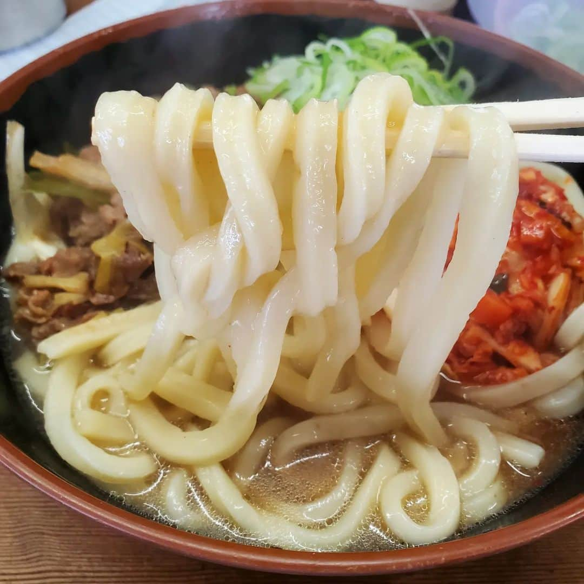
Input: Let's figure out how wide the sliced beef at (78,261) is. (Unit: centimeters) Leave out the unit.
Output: 5
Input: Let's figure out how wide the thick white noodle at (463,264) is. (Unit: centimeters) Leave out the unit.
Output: 1
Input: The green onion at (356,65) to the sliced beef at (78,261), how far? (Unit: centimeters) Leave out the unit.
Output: 13
